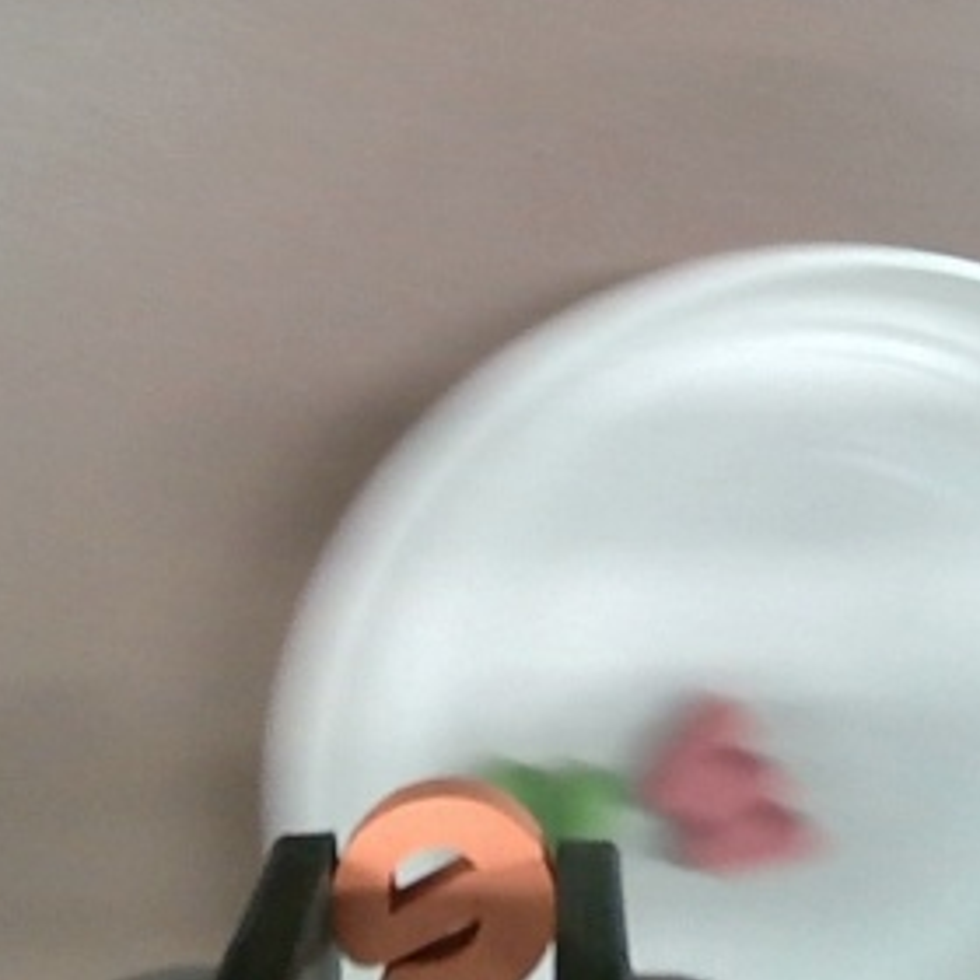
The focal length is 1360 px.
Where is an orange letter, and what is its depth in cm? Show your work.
Pixel: (456, 932)
Opposite edges: (333, 925), (547, 872)
Size in the image = √((547 - 333)² + (925 - 872)²) = 220 px
Physical size ≈ 2.4 cm
Depth = focal length · physical size / size in the image = 1360 · 2.4 / 220 = 14.8 cm
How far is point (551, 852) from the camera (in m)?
0.154
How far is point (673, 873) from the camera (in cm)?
26.8
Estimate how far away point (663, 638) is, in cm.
26.1
